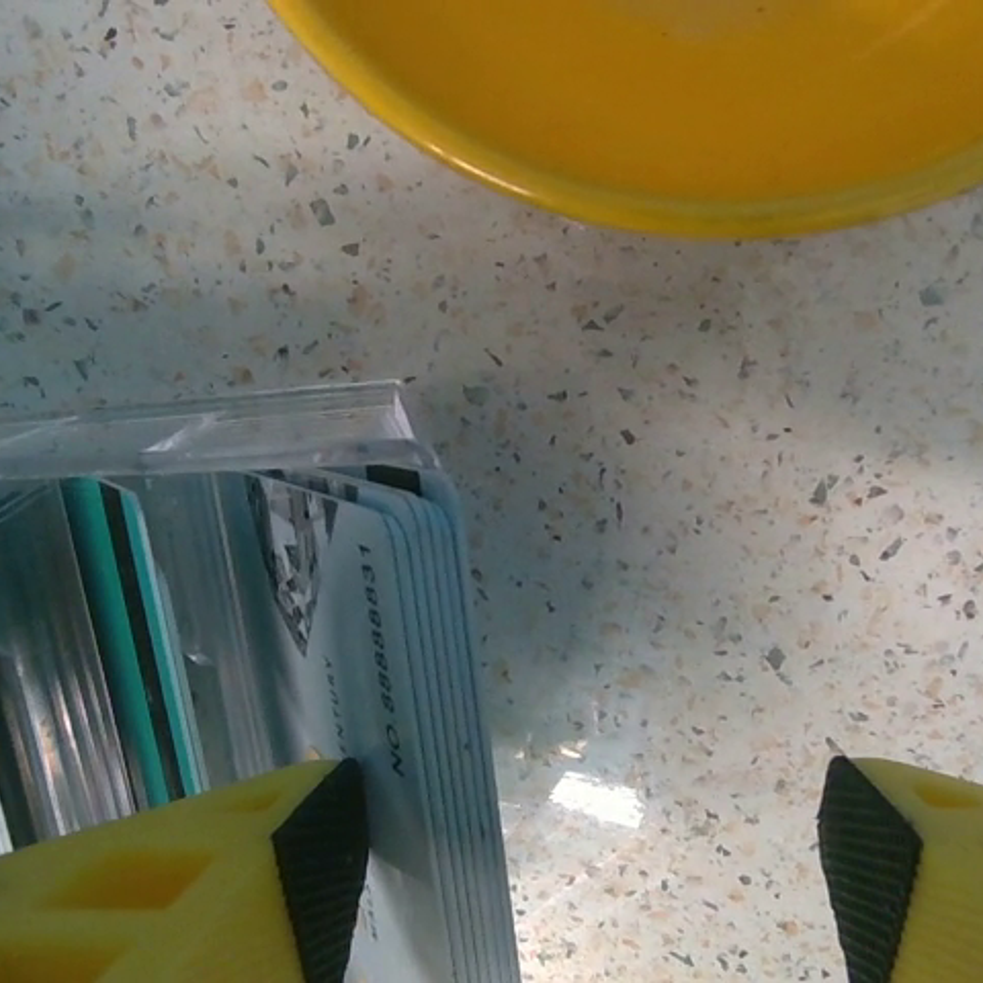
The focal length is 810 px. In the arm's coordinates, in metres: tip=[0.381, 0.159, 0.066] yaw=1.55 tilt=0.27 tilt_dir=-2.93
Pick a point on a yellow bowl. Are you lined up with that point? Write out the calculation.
Yellow bowl: at (695, 117)
Spot straight below the gripper: (612, 628)
Offset right in the picture ≈ 0.012 m
Offset up in the picture ≈ 0.080 m
Picture right, in the arm's axes = (cos(yaw), sin(yaw)) = (cos(1.55), sin(1.55)) = (0.021, 1.000)
Picture up, in the arm's axes = (-sin(yaw), cos(yaw)) = (-1.000, 0.021)
Move = offset right × picture right + offset up × picture up = 0.012 × (0.021, 1.000) + 0.080 × (-1.000, 0.021) = (-0.080, 0.014) m
Target = tip + move = (0.381, 0.159) + (-0.080, 0.014) = (0.301, 0.173) m
Distance to move = √((-0.080)² + 0.014²) = 0.081 m
Lined up (within 0.02 m)? 0.081 ≥ 0.02, so no
